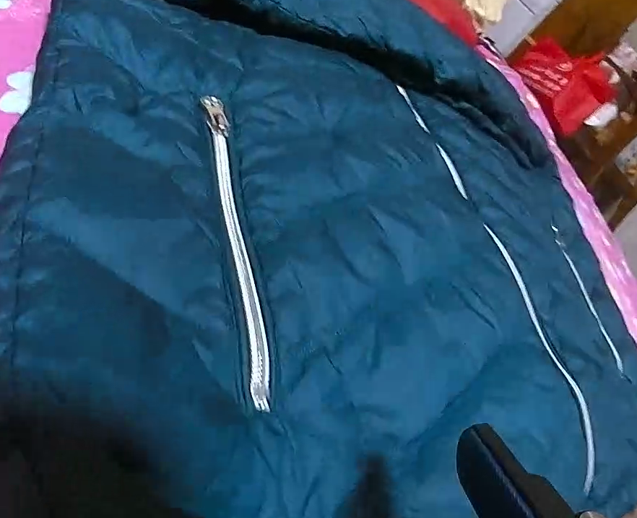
[request] Camera distance of the spot at pixel 55,61 (cm)? Return JSON.
[reply] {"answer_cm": 15.4}
[request] Given 20 centimeters, is the spot at pixel 474,433 nearer the camera than that? Return JSON.
[reply] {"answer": true}
[request] What is the Euclidean distance between the spot at pixel 304,95 and the spot at pixel 364,65 (cm)? Return JSON.
[reply] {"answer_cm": 11.4}
